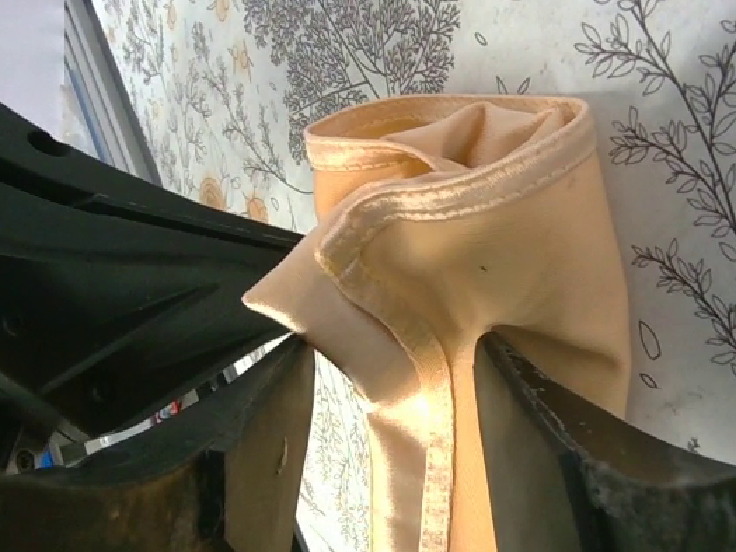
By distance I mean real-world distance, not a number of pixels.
Euclidean the spot at x=428, y=34–the spot at x=726, y=343 ... 109mm
straight-line distance the spot at x=84, y=377 to the spot at x=433, y=443 ... 90mm
camera depth of the spot at x=719, y=380 ... 116mm
the spot at x=428, y=34 range from camera ... 165mm
more remote of the spot at x=460, y=292 and the spot at x=84, y=377 ... The spot at x=84, y=377
farther-by the spot at x=401, y=384 vs the spot at x=726, y=343 ... 33mm
lens-to-spot at x=433, y=443 distance ... 155mm
